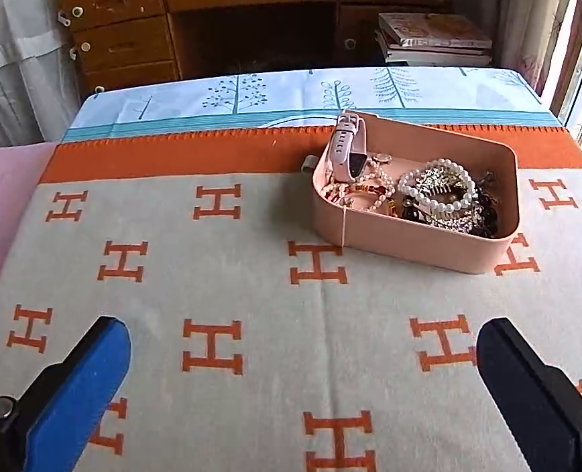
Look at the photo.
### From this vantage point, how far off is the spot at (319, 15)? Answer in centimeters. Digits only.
122.8

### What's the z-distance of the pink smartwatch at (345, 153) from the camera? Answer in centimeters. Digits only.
34.9

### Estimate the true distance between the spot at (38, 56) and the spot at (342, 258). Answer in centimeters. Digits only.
124.8

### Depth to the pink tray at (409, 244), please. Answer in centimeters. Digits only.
32.0

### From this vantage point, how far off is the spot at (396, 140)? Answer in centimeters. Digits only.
39.7

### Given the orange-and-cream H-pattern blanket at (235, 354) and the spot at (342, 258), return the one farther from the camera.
spot at (342, 258)

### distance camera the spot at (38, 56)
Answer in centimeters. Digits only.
104.5

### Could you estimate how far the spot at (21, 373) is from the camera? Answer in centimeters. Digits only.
28.2

